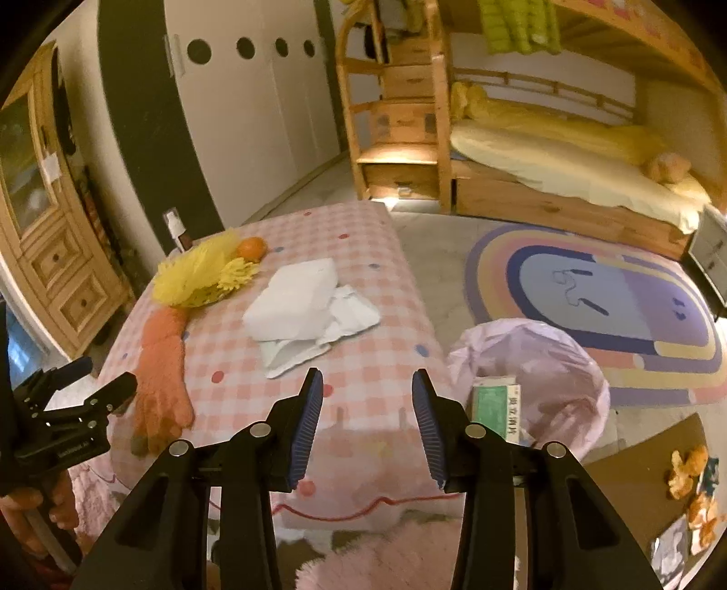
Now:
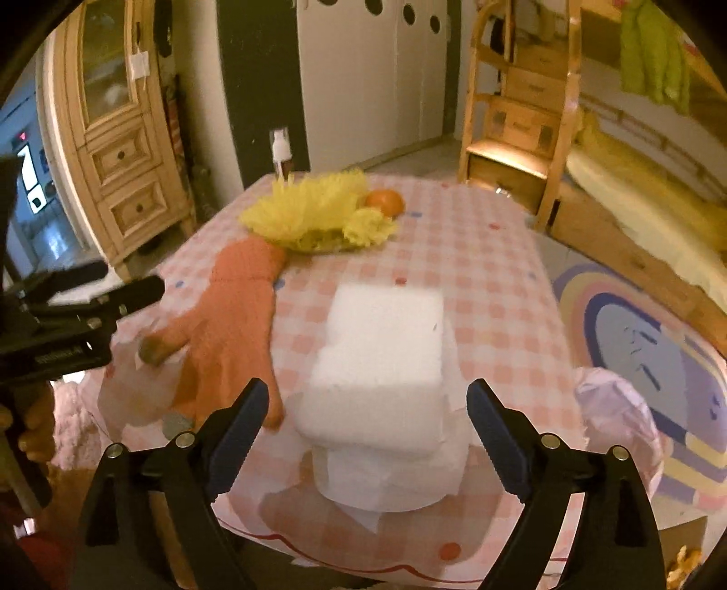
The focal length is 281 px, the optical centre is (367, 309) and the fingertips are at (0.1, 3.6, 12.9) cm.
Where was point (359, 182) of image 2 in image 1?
[227, 240]
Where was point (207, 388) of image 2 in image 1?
[150, 417]
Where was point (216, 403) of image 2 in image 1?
[156, 423]
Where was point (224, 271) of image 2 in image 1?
[149, 338]
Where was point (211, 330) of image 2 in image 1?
[147, 379]
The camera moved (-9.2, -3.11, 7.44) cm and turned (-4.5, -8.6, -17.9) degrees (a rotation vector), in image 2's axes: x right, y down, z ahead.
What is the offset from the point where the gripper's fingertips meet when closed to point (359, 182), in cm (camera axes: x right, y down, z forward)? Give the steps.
Match in image 1: (227, 240)
Lens distortion: too large to triangulate
Depth by eye ≈ 26.9 cm
Right of the camera ≈ -0.8 cm
Down from the camera ≈ -13.1 cm
From the fingertips = (right, down, depth) − fingertips = (-0.8, -13.1, 26.9) − (0.1, 3.6, 12.9) = (-0.9, -16.7, 14.0) cm
Would closing now pinch that exact spot? no
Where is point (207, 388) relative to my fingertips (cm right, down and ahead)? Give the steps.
Match in image 1: (150, 417)
Lens distortion: large, but it has little effect on this depth
With the camera's turn undone = (150, 417) rotated by (4.5, 8.6, 17.9) degrees = (197, 326)
Disparity in y = 326 − 388 = -62 px
Pixels from centre = 326 − 309 = 17 px
Depth = (focal length × move down − pixels from centre × move ahead) / disparity = (281 × (-3.11) − 17 × 7.44) / (-62) = (-873.91 − 126.48) / (-62) = -1000.39 / (-62) = 16.1 cm
Right of the camera ≈ -10.7 cm
Down from the camera ≈ 5.3 cm
From the fingertips = (right, down, depth) − fingertips = (-10.7, 5.3, 16.1) − (0.1, 3.6, 12.9) = (-10.8, 1.7, 3.2) cm
Would closing now pinch that exact spot? no
